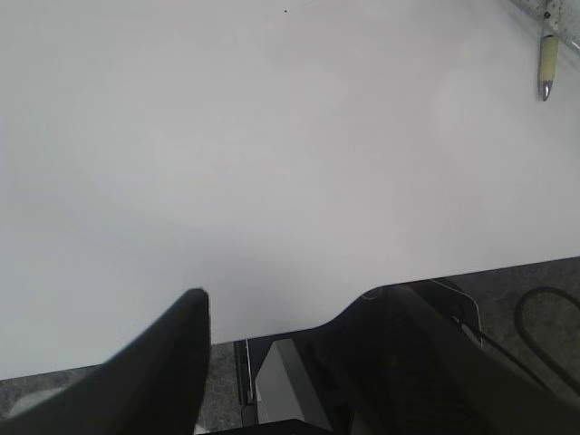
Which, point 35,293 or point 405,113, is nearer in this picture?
point 35,293

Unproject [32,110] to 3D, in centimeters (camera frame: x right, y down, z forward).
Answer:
(-18.6, -6.7, 32.3)

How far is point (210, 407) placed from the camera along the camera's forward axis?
1208mm

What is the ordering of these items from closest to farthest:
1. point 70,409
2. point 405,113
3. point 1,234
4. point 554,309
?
point 70,409 < point 1,234 < point 405,113 < point 554,309

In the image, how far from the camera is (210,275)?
1.117 ft

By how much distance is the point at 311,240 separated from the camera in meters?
0.35

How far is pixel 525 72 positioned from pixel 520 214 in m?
0.12

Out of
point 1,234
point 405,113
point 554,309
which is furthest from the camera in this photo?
point 554,309

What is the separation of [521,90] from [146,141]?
0.31 meters

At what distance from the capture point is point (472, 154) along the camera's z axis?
0.37m

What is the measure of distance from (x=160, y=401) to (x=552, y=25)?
0.42 m

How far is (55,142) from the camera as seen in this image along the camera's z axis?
1.068ft

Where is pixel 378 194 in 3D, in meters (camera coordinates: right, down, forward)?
(0.071, -0.007, 0.360)

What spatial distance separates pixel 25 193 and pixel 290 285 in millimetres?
205

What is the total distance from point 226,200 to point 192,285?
69 millimetres

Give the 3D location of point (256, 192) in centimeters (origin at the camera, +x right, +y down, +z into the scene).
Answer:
(-2.6, -0.8, 34.6)

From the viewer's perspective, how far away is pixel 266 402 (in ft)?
3.20

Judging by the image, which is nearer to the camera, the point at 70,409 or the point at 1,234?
the point at 70,409

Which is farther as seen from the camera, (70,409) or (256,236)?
(256,236)

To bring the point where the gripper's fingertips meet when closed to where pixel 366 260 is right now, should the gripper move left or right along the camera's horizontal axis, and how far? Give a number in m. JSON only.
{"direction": "right", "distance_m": 0.059}

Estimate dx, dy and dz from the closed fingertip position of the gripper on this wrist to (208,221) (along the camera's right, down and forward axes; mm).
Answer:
(-65, -17, 220)

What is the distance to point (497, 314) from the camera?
1.40 m

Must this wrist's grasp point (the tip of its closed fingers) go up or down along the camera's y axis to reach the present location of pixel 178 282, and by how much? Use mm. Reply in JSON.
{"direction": "down", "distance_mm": 28}

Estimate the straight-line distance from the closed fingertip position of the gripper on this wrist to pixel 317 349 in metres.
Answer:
0.81

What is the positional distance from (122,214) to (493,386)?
0.993 ft

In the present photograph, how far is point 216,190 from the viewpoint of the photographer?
13.45 inches

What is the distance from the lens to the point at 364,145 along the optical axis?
359mm
